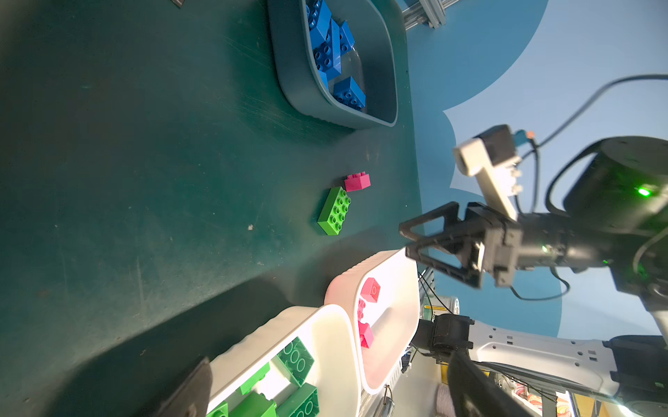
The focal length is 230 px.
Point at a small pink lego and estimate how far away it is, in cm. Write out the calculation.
Pixel: (358, 181)
Opposite edges: (344, 184), (369, 178)
Apparent span = √((369 - 344)² + (184 - 178)²) = 26 px
True span ≈ 4.2 cm
Depth = focal length · true span / apparent span = 230 · 4.2 / 26 = 37.2 cm
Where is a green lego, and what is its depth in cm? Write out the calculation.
Pixel: (332, 214)
Opposite edges: (326, 233), (343, 189)
Apparent span = √((343 - 326)² + (233 - 189)²) = 47 px
True span ≈ 6.6 cm
Depth = focal length · true span / apparent span = 230 · 6.6 / 47 = 32.3 cm
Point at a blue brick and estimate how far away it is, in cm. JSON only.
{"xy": [346, 35], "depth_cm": 34.2}
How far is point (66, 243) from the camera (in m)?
0.143
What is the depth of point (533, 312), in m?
0.676
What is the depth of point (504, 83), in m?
0.599
